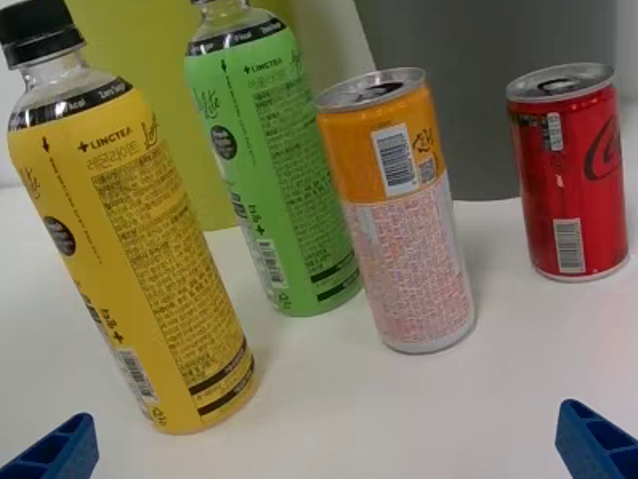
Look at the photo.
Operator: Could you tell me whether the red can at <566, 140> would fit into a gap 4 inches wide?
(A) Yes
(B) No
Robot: (A) Yes
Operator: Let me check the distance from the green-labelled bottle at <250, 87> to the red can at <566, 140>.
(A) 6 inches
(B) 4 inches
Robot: (A) 6 inches
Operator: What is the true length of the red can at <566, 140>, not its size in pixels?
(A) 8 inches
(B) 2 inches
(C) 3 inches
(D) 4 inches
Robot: (D) 4 inches
